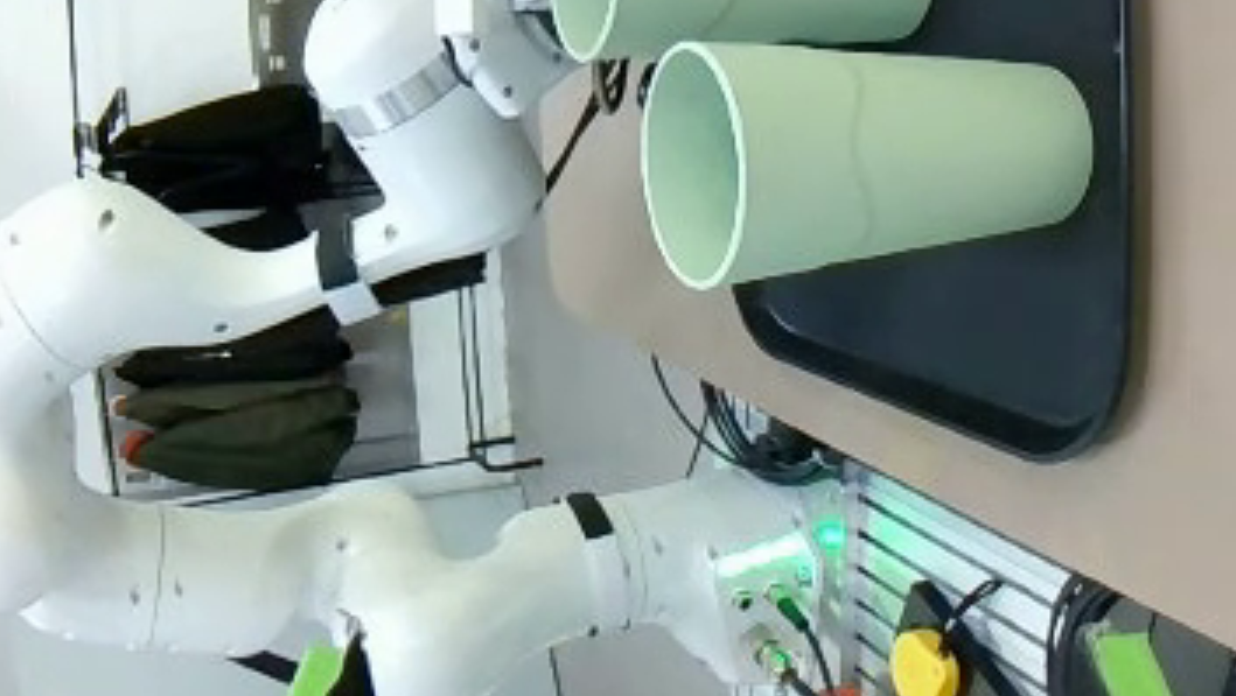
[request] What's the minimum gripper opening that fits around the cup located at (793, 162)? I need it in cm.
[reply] 7.2 centimeters, roughly.
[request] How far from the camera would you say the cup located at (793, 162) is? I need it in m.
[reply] That's 0.410 meters.
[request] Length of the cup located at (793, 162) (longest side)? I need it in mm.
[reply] close to 172 millimeters
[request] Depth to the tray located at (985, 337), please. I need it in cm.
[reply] That's 56.0 centimeters.
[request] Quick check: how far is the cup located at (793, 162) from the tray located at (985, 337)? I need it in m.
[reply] About 0.190 meters.
